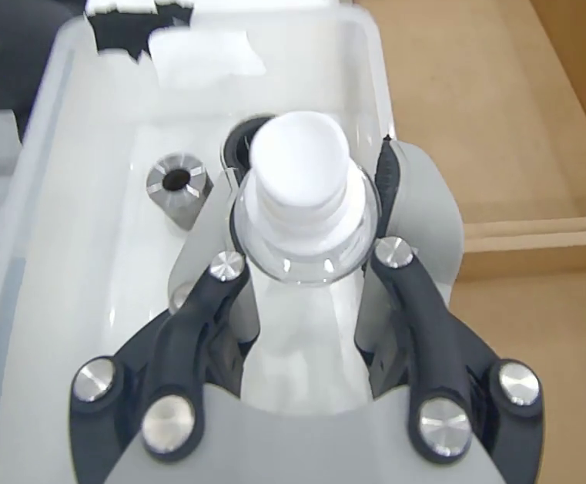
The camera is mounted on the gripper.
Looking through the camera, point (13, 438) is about 19 cm away.
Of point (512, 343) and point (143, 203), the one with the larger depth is point (143, 203).
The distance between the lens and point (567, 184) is 27 cm.
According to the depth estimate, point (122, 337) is 26 cm from the camera.
